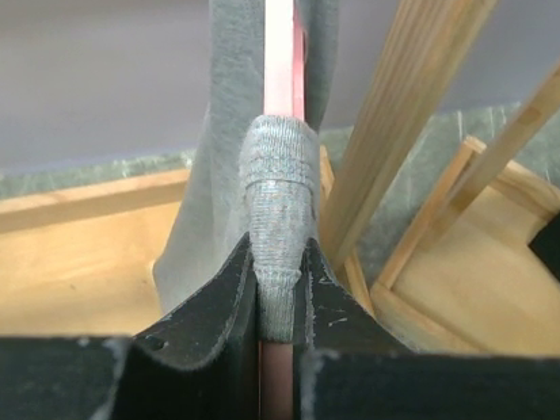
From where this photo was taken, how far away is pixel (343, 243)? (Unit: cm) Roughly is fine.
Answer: That's 47 cm.
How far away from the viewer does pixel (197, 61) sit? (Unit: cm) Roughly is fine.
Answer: I'd estimate 53 cm.
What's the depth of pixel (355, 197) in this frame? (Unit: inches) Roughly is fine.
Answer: Looks like 16 in.
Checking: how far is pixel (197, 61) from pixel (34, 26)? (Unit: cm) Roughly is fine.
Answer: Straight line: 15 cm.
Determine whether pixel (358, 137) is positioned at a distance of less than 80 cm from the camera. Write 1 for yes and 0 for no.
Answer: 1
